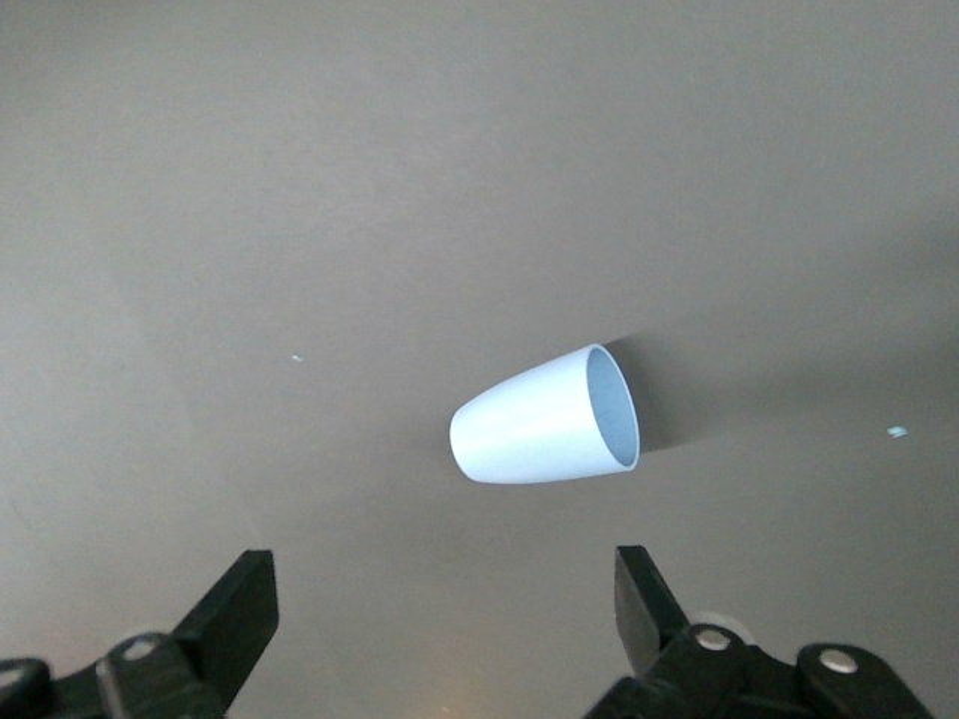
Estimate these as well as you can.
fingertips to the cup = 0.173m.
